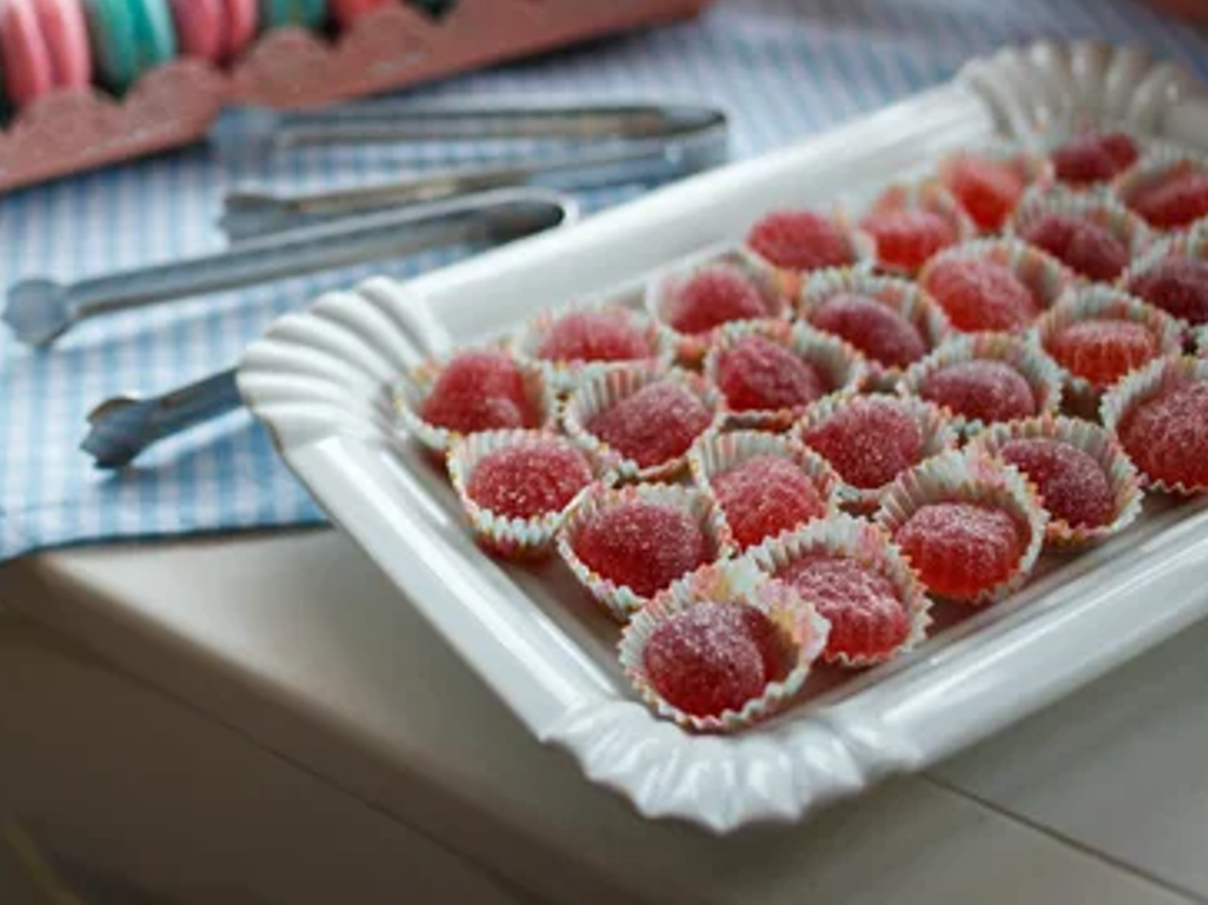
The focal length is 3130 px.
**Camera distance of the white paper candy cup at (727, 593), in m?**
The white paper candy cup at (727, 593) sits about 0.690 metres away.

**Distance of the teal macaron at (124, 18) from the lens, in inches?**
Looks like 35.1 inches.

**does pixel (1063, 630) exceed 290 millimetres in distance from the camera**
Yes

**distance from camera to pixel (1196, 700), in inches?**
Close to 27.4 inches.

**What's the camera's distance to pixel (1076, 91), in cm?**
Roughly 86.1 centimetres.

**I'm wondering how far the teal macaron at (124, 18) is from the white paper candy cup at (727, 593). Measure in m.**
I get 0.289 metres.

